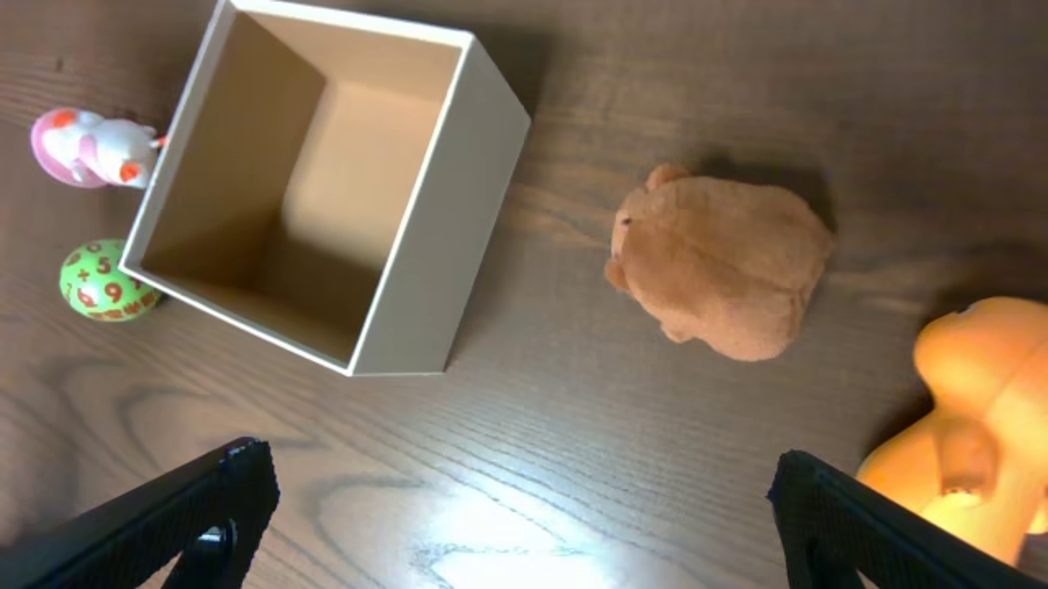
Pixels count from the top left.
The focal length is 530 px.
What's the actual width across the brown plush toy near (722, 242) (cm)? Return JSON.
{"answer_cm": 9.8}
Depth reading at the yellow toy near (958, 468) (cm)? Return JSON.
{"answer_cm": 21.2}
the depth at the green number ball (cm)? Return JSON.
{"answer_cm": 39.5}
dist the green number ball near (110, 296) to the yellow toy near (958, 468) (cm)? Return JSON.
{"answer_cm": 52.2}
